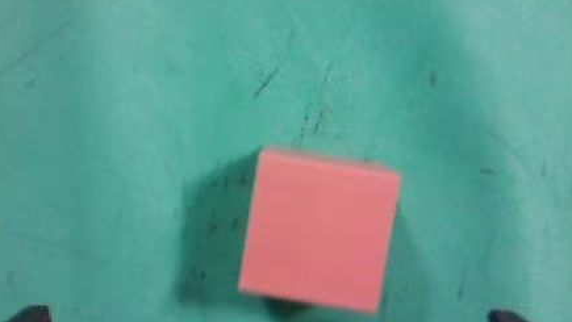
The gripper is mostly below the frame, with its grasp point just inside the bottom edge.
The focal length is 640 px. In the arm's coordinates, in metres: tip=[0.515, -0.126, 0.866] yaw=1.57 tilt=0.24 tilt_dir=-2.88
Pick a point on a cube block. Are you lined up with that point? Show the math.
Cube block: at (321, 226)
Going straight down, the gripper lands at: (270, 273)
Gap right in the picture ≈ 0.012 m
Gap up in the picture ≈ 0.010 m
Picture right, in the arm's axes = (cos(yaw), sin(yaw)) = (cos(1.57), sin(1.57)) = (0.001, 1.000)
Picture up, in the arm's axes = (-sin(yaw), cos(yaw)) = (-1.000, 0.001)
Move = gap right × picture right + gap up × picture up = 0.012 × (0.001, 1.000) + 0.010 × (-1.000, 0.001) = (-0.010, 0.012) m
Goal = tip + move = (0.515, -0.126) + (-0.010, 0.012) = (0.505, -0.114) m
Length of the move = √((-0.010)² + 0.012²) = 0.016 m
Lined up (within 0.02 m)? 0.016 < 0.02, so yes
